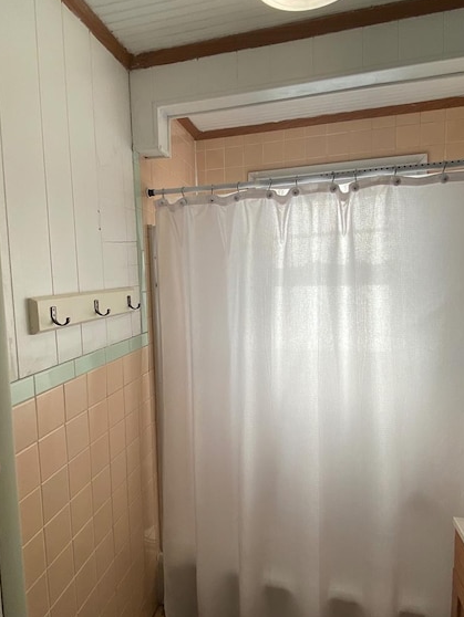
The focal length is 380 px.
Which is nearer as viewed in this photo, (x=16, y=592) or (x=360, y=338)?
(x=16, y=592)

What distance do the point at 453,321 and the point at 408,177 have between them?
0.48 m

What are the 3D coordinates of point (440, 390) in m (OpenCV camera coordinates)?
(0.67, 0.27, 1.29)

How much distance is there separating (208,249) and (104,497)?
915mm

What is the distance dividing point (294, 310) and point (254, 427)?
457 millimetres

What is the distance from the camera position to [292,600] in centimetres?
144

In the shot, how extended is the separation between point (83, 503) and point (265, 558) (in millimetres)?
774

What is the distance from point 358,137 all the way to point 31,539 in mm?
2218

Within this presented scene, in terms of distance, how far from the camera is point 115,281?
4.13 ft

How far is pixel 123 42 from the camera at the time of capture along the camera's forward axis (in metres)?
1.29

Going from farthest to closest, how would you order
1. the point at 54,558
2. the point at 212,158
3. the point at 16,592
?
1. the point at 212,158
2. the point at 54,558
3. the point at 16,592

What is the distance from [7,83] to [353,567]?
1.82m

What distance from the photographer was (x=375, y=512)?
1.35m

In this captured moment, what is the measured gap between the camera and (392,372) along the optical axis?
4.32ft

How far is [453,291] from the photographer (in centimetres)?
127

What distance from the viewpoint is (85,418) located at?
1.09 meters

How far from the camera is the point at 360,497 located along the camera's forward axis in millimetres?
1367

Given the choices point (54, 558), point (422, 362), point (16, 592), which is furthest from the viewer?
point (422, 362)

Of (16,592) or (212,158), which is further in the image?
(212,158)

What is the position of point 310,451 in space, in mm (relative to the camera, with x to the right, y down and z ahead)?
(272, 511, 1377)

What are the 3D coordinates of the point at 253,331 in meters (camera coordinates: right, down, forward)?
(0.07, 0.08, 1.39)

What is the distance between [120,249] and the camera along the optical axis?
129 cm
